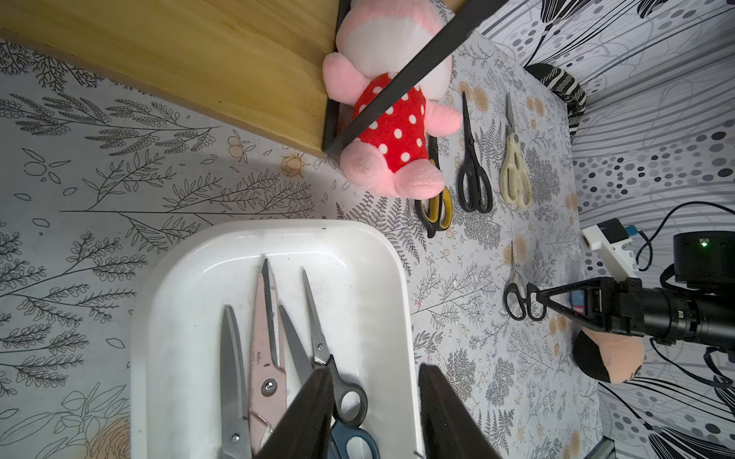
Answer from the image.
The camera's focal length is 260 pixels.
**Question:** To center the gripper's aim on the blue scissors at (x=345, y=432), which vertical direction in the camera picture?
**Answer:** down

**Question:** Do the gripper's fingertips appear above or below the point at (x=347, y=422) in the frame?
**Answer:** Above.

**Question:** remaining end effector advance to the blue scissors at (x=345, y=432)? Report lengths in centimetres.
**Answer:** 5.8

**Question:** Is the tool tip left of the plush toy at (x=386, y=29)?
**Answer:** Yes.

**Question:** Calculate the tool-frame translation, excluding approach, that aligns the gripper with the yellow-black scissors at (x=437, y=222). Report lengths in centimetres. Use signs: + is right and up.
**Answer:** [8.0, -4.7]

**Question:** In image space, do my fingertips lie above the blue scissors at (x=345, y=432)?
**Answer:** Yes.

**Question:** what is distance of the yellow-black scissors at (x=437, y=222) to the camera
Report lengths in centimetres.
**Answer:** 31.8

